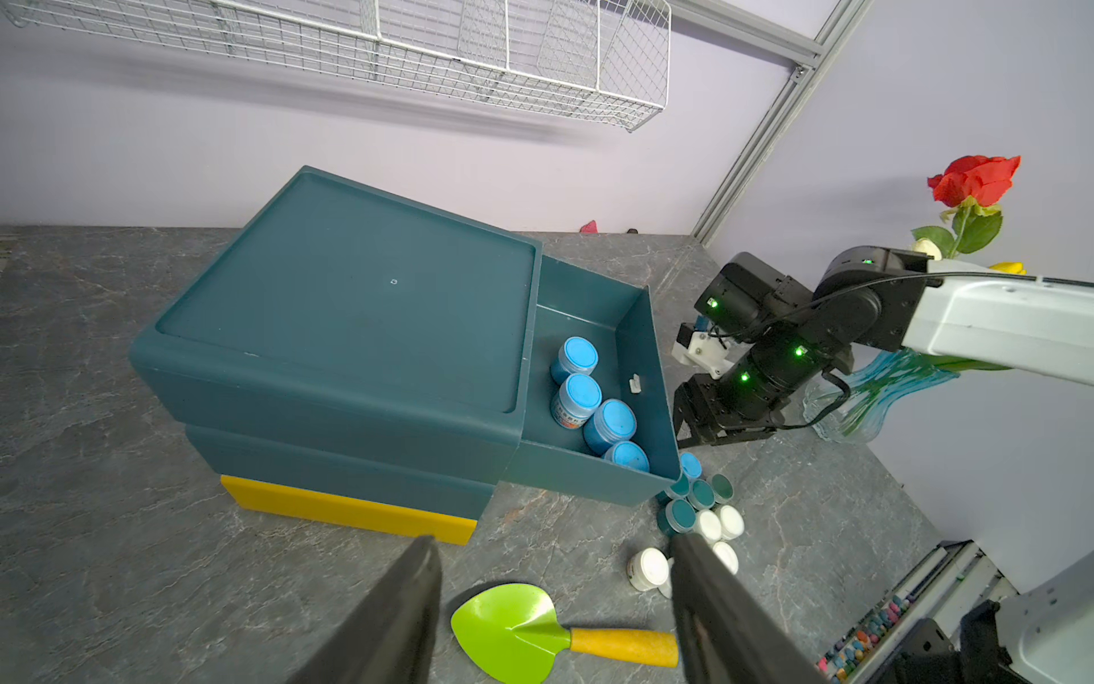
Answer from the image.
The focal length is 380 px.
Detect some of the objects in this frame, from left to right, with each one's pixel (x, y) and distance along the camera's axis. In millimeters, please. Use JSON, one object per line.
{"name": "teal storage box", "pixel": [236, 455], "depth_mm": 264}
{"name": "yellow block", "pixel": [256, 495], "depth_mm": 317}
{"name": "teal storage box", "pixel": [347, 318], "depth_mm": 239}
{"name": "green shovel", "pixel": [513, 633], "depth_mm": 349}
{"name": "blue-lidded jar", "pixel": [579, 397], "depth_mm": 428}
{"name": "blue-lidded jar", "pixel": [614, 422], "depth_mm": 408}
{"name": "white plastic jar", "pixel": [648, 569], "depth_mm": 397}
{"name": "blue-lidded jar", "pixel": [679, 516], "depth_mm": 450}
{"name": "blue-lidded jar", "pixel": [681, 488], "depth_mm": 471}
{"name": "blue-lidded jar", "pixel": [690, 465], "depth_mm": 496}
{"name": "small teal jar", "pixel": [701, 496], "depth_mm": 472}
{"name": "white plastic jar", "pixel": [731, 522], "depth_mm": 459}
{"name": "glass vase", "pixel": [890, 377], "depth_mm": 577}
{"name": "red rose", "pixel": [986, 179], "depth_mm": 469}

